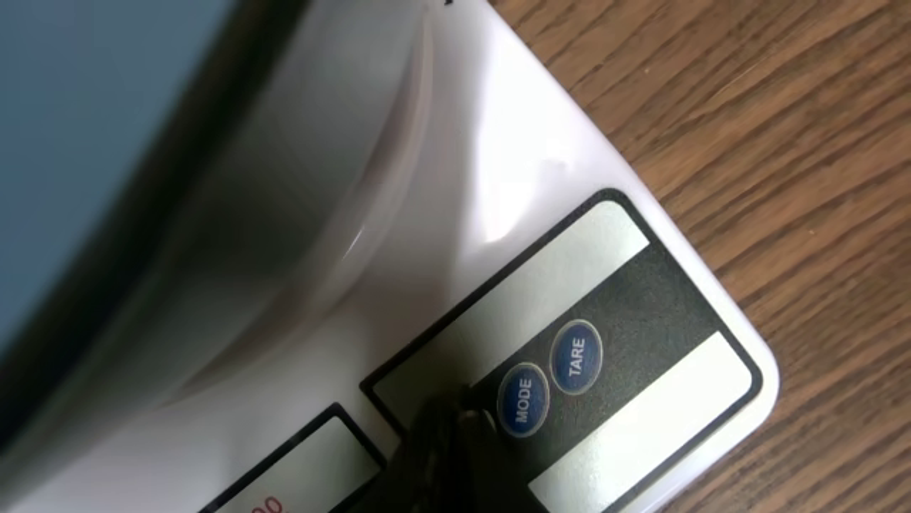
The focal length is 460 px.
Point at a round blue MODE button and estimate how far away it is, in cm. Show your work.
Pixel: (523, 401)
Opposite edges: (523, 364), (523, 436)
Apparent size = 436 - 364 = 72 px
True size ≈ 1.5 cm
Distance = focal length * true size / apparent size = 460 * 1.5 / 72 = 9.6 cm
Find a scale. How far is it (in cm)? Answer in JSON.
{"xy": [538, 294], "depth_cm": 9.6}
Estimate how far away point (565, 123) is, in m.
0.10
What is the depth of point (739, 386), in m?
0.10
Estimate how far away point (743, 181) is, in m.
0.12
